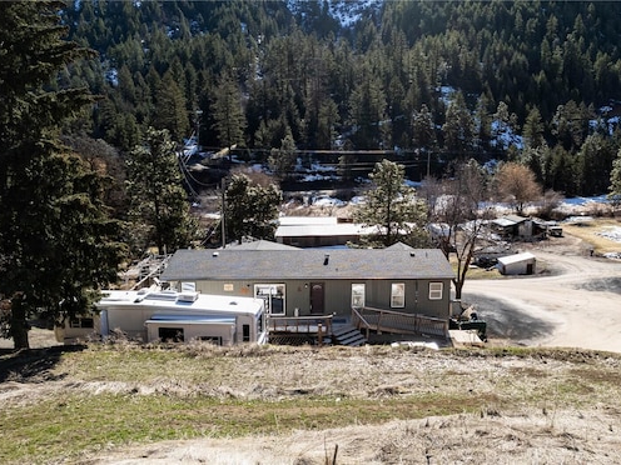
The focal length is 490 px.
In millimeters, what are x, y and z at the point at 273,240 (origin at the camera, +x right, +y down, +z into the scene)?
(-3082, 688, 42064)

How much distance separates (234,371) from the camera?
1403 cm

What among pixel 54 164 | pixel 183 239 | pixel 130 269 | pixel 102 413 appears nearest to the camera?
pixel 102 413

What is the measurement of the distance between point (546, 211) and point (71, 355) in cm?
6098

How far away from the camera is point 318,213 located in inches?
2539

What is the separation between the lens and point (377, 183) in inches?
1358

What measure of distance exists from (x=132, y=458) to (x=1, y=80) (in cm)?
1123

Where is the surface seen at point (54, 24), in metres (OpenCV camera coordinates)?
(-7.84, -6.40, 15.73)

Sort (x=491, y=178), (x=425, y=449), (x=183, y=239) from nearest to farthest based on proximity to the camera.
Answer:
(x=425, y=449), (x=183, y=239), (x=491, y=178)

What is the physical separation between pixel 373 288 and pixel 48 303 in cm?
1320

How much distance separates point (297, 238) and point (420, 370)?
3192 cm

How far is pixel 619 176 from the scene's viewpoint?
60584 mm

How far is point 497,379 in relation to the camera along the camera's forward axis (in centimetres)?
1351

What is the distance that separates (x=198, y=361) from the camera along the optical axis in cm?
1492

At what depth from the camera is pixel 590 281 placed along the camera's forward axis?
3543 cm

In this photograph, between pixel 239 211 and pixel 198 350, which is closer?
pixel 198 350

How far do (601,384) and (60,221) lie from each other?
15.9 m

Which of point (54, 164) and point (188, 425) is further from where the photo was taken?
point (54, 164)

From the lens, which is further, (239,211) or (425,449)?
(239,211)

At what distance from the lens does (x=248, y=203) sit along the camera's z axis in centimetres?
4024

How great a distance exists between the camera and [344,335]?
69.8 ft

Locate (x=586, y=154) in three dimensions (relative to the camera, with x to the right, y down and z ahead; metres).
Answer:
(44.44, -12.60, 77.00)

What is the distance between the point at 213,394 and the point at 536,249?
43795mm
